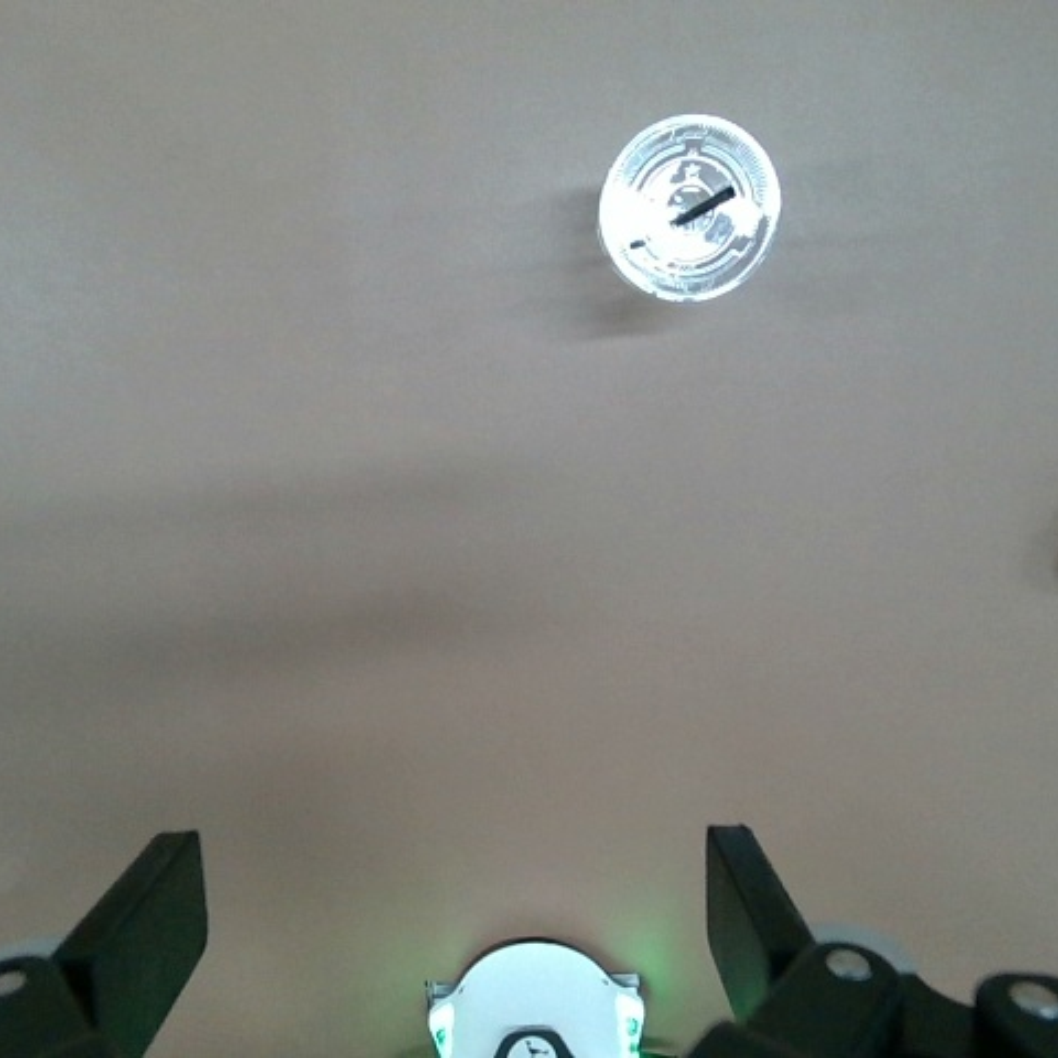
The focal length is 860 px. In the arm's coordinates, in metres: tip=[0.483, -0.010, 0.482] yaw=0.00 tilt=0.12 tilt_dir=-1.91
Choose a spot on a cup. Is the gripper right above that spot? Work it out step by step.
Cup: at (688, 210)
Where the gripper would land: (517, 465)
Offset right in the image ~ 0.097 m
Offset up in the image ~ 0.160 m
Image right, in the arm's axes = (cos(yaw), sin(yaw)) = (cos(0.00), sin(0.00)) = (1.000, 0.000)
Image up, in the arm's axes = (-sin(yaw), cos(yaw)) = (0.000, 1.000)
Move = offset right * image right + offset up * image up = 0.097 * (1.000, 0.000) + 0.160 * (0.000, 1.000) = (0.097, 0.160) m
Target = tip + move = (0.483, -0.010) + (0.097, 0.160) = (0.580, 0.150) m
Length of the move = sqrt(0.097**2 + 0.160**2) = 0.187 m
Lined up (within 0.02 m)? 0.187 >= 0.02, so no
